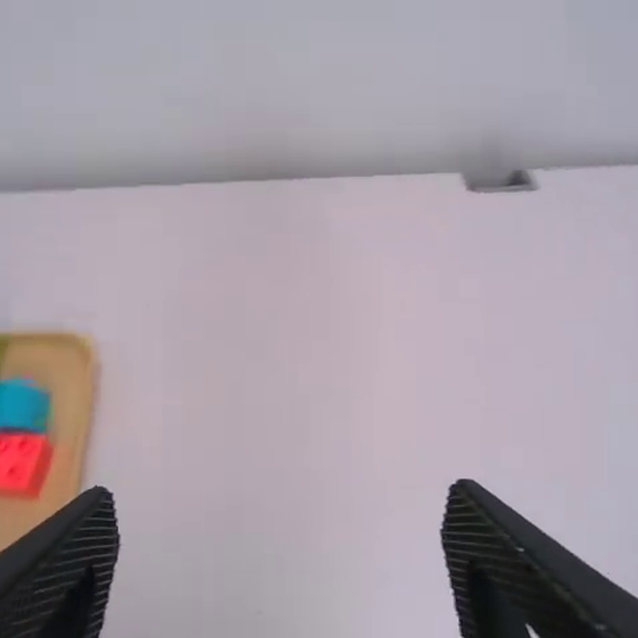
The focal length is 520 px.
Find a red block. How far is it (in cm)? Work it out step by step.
Location: (16, 463)
Opposite edges: (6, 493), (22, 430)
Size in the image = √((22 − 6)² + (493 − 430)²) = 65 px
Actual size ≈ 3.6 cm
Distance = focal length × actual size / size in the image = 520 × 3.6 / 65 = 28.8 cm
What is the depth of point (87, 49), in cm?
40.5
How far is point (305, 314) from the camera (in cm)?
39.0
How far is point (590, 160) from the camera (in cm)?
52.0
